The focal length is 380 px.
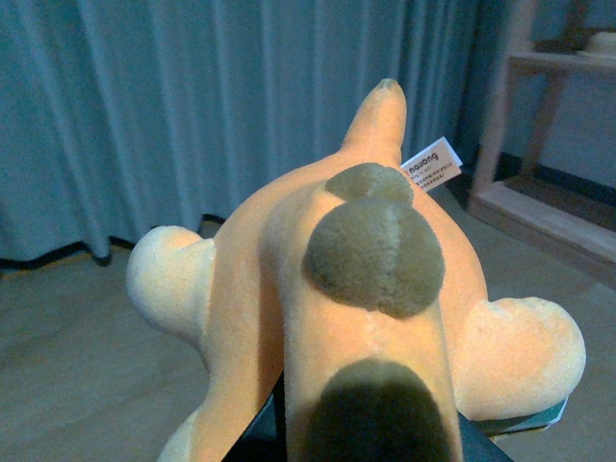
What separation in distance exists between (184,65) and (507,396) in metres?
0.93

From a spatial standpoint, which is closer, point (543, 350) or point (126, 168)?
point (543, 350)

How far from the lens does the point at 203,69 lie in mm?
896

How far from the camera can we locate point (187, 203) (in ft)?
3.29

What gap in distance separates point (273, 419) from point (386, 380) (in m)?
0.03

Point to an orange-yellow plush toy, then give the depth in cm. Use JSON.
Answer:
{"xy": [356, 288], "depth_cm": 6.0}

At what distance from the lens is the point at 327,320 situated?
0.06 m

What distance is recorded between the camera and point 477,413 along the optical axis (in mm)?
126

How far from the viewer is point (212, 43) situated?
0.88 metres

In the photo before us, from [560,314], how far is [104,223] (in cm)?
105.1

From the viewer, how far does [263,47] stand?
926mm

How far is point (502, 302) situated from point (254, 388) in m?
0.09

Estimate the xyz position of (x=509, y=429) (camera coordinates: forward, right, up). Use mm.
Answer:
(145, 77, -75)

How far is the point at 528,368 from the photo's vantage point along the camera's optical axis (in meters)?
0.12

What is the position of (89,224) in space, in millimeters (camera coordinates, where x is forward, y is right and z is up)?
(952, -548, 25)

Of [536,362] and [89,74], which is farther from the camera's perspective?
[89,74]

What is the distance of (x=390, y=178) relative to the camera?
76mm

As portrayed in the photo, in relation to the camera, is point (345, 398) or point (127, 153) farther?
point (127, 153)
